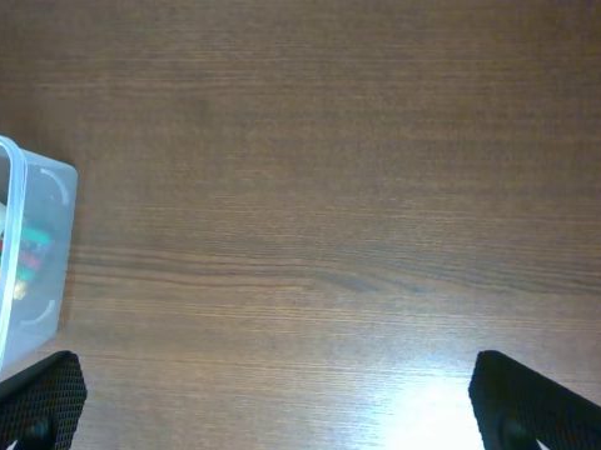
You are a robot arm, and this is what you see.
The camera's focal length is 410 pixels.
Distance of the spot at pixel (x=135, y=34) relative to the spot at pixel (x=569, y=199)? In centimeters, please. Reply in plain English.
The segment joining the spot at pixel (x=569, y=199) and the spot at pixel (x=135, y=34) has a length of 40.9 centimeters.
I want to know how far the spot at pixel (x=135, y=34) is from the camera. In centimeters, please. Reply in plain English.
In camera coordinates, the spot at pixel (x=135, y=34) has a depth of 35.4 centimeters.
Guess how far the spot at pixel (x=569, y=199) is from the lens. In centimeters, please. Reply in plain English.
Seen from the camera, the spot at pixel (x=569, y=199) lies at a depth of 36.7 centimeters.
